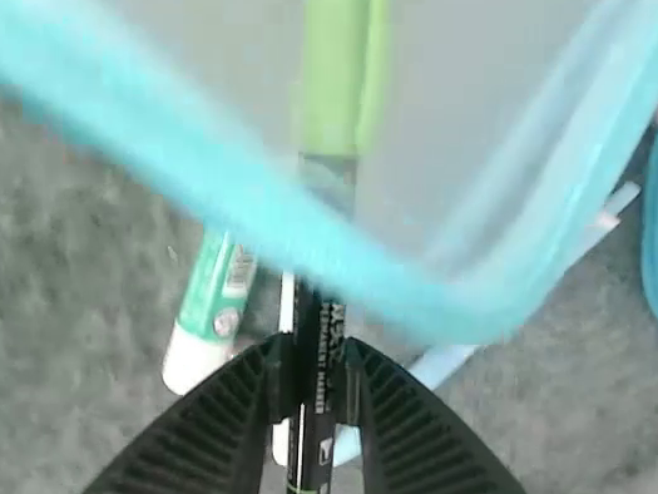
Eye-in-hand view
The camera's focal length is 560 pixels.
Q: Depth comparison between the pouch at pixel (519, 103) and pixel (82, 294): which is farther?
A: The farther one is pixel (82, 294).
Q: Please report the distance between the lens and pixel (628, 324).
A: 197 mm, roughly.
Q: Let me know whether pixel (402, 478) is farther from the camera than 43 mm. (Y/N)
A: Y
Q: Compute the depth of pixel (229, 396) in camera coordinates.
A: About 107 mm from the camera.
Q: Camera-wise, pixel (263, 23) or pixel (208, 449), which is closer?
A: Pixel (208, 449).
